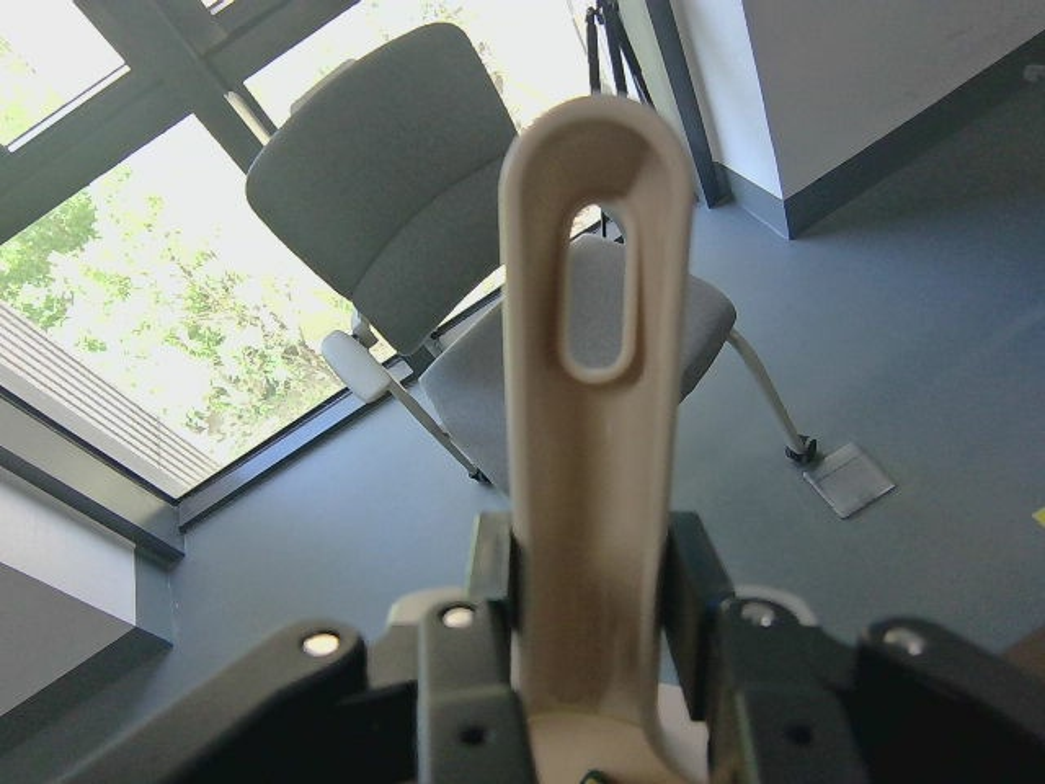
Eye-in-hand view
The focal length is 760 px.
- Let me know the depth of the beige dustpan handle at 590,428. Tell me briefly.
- The distance from the camera to the beige dustpan handle at 590,428 is 138 mm.
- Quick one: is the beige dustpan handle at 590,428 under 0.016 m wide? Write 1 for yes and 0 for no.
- 0
